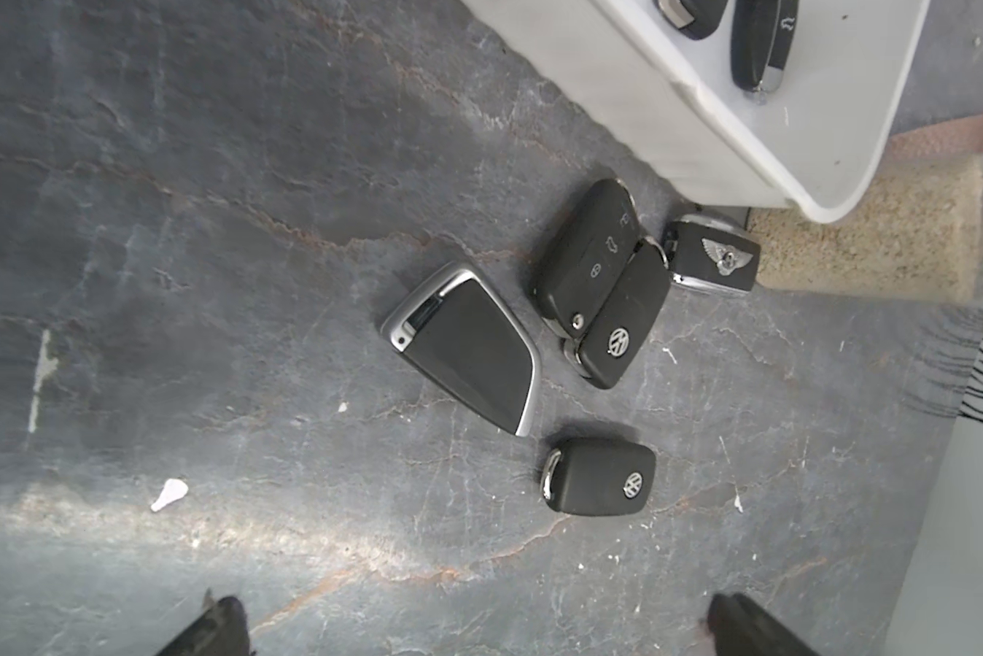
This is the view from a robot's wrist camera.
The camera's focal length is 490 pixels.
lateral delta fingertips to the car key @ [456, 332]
Left 0.008 m.
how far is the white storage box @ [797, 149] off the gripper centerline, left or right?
Right 0.156 m.
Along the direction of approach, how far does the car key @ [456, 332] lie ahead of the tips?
0.097 m.
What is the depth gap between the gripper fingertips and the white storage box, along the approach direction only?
0.189 m.
